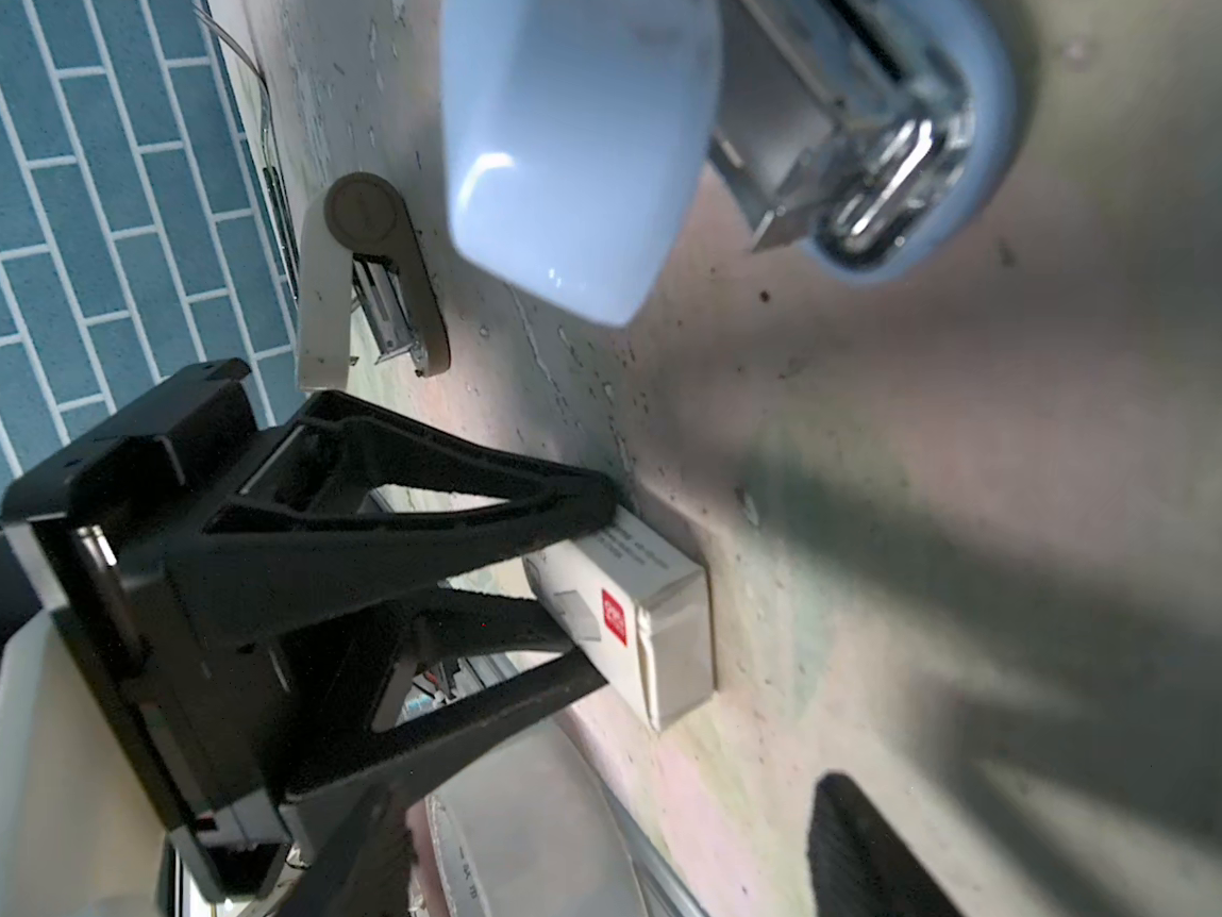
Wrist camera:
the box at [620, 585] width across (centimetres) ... 3.7
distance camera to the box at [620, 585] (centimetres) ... 13.3
